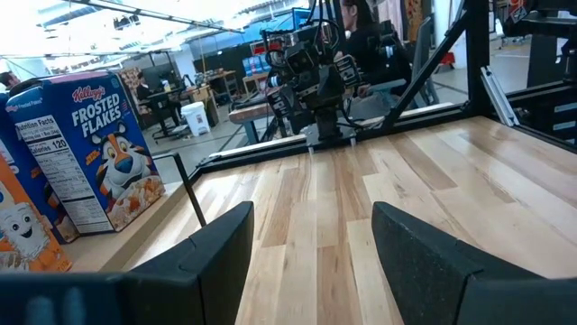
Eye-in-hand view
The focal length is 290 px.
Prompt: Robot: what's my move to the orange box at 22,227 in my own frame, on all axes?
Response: 171 mm left; 39 mm down; 54 mm forward

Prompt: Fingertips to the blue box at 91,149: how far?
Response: 201 mm

